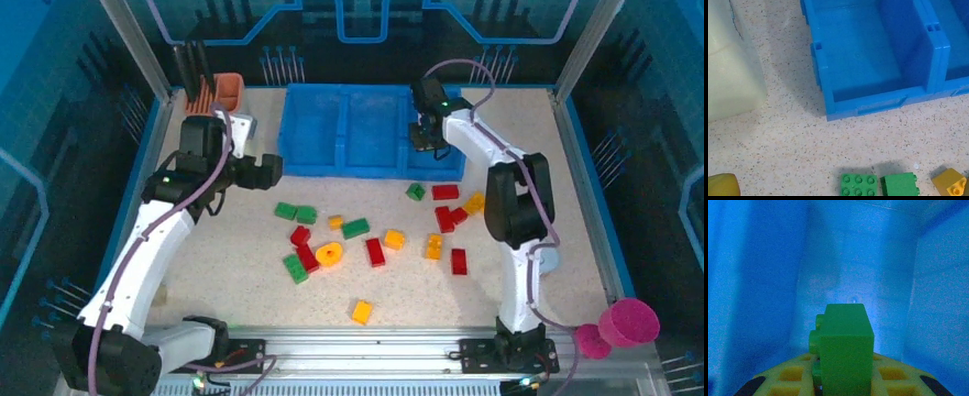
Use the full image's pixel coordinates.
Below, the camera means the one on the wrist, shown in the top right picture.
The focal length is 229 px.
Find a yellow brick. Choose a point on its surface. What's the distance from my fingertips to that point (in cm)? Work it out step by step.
Where the fingertips would meet: pixel (850, 187), depth ~ 9.3 cm
Yellow brick: pixel (949, 183), depth ~ 30.0 cm
Ahead = object depth - fingertip depth = 30.0 - 9.3 = 20.7 cm
Right of the fingertips ~ 13.4 cm
Down from the fingertips ~ 7.2 cm
Straight-line distance = sqrt(ahead**2 + right**2 + down**2) = sqrt(20.7**2 + 13.4**2 + 7.2**2) = 25.7 cm
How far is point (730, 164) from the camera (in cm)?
31.8
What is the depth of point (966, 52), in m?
0.41
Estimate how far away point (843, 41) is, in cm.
40.3
